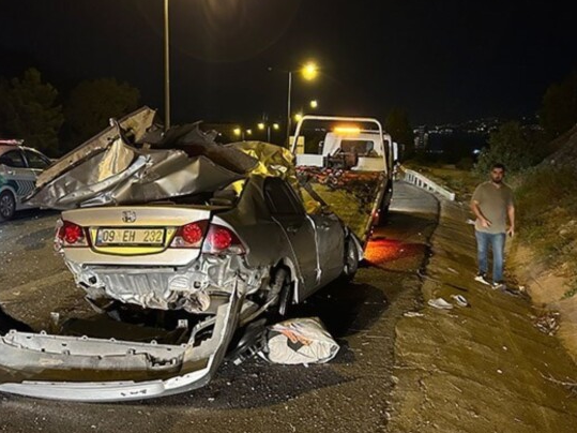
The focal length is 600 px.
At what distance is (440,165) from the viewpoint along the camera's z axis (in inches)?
2043

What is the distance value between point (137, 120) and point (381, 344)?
3.01 meters

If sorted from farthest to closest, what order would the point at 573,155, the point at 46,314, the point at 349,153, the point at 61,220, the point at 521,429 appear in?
the point at 573,155 → the point at 349,153 → the point at 46,314 → the point at 61,220 → the point at 521,429

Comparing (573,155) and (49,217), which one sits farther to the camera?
(573,155)

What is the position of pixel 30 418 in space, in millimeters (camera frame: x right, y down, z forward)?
(-1654, 1294, 3850)

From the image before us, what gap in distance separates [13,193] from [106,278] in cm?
837

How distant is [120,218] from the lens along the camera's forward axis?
477cm

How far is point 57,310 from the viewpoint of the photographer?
6235 mm

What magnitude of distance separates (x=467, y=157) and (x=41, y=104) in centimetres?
3574

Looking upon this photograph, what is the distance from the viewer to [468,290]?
8.25 meters

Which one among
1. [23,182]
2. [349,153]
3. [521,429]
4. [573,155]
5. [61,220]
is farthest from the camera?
[573,155]

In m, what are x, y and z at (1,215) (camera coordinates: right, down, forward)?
(-5.73, -0.01, 12.01)

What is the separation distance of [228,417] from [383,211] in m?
10.9

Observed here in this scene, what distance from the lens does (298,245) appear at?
586 cm

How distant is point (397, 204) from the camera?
1936cm

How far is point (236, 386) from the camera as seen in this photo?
4.49 m

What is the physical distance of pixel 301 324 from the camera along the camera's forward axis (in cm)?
508

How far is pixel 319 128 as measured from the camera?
61.7 feet

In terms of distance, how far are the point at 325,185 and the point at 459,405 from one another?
8631mm

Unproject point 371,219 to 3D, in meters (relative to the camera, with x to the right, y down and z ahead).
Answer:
(1.49, 0.05, 10.77)

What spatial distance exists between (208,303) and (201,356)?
89 centimetres

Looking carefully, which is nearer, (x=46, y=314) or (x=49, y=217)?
(x=46, y=314)

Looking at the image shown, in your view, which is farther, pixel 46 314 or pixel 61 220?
pixel 46 314
